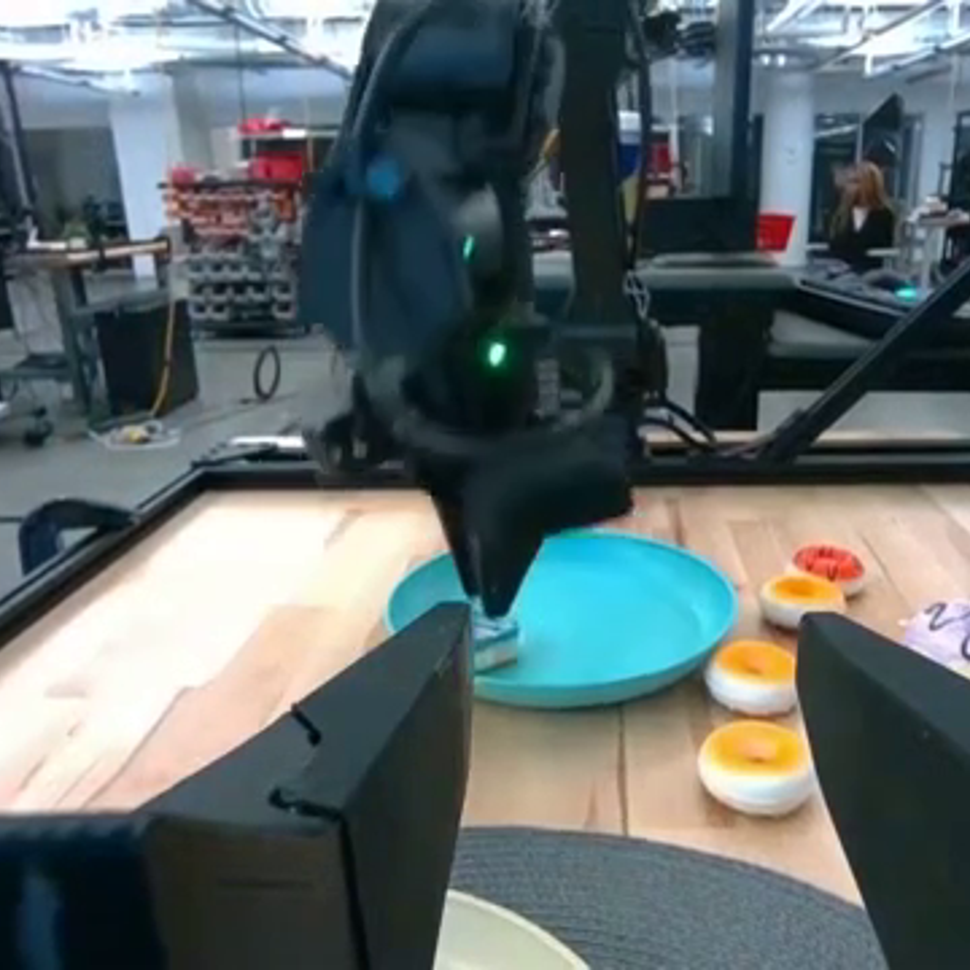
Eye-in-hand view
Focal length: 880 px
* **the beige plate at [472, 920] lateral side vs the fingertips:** left
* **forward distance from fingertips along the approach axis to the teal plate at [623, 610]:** 0.350m
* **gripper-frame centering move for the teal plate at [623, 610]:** 0.020m right / 0.177m down
